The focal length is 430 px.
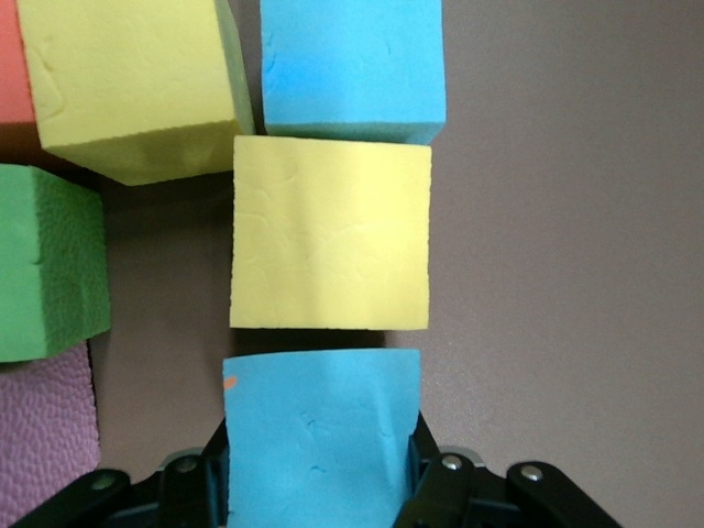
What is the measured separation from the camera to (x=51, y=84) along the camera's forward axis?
0.412ft

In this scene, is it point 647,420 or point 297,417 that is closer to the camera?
point 297,417

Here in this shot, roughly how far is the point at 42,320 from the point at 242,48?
0.456ft

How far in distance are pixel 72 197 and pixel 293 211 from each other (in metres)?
0.09

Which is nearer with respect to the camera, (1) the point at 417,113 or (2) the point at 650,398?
(1) the point at 417,113

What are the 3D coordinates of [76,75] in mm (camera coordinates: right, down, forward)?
(-83, -57, 127)

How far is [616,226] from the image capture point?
206mm

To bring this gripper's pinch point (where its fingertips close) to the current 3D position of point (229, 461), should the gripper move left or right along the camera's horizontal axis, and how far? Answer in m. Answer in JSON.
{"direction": "left", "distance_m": 0.027}

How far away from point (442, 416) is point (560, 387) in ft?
0.19

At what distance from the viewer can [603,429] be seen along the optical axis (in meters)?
0.20

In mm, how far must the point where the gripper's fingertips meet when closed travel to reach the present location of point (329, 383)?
39

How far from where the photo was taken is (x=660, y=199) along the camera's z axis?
208 mm

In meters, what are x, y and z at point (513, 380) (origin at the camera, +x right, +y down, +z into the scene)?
(0.075, 0.054, 0.200)

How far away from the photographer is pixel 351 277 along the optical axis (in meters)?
0.13

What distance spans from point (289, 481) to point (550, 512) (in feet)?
0.24

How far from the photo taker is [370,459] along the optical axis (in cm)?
13.1

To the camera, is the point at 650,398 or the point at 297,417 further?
the point at 650,398

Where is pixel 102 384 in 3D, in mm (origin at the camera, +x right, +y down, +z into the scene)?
(-110, 52, 184)

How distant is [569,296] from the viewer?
0.20 m

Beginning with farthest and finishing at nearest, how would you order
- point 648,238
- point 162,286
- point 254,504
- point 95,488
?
point 648,238
point 162,286
point 254,504
point 95,488

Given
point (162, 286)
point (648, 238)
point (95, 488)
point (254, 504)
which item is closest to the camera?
point (95, 488)

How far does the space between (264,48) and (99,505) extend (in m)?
0.13

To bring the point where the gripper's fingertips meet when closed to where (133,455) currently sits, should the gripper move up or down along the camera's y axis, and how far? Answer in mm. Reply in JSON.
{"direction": "down", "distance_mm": 24}

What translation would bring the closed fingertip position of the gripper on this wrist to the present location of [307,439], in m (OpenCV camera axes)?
(-0.004, -0.007, -0.034)

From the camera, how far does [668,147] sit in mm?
209

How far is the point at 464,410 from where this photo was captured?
0.20 m

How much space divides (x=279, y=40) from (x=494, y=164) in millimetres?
115
